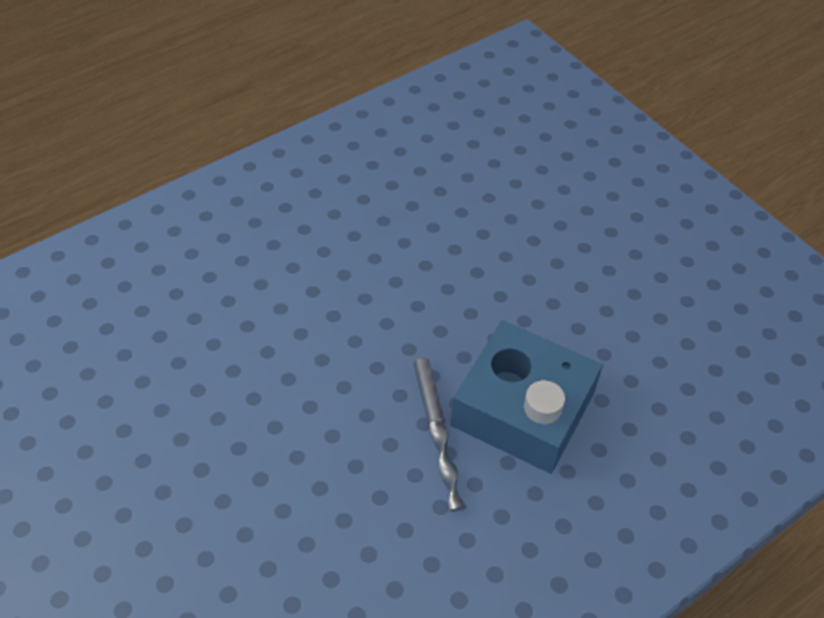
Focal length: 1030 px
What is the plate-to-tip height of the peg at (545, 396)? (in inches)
0.6 in.
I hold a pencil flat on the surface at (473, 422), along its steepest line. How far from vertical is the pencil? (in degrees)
0°.
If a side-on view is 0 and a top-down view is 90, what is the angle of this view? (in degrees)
53°.
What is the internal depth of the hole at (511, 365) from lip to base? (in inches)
1.2 in.
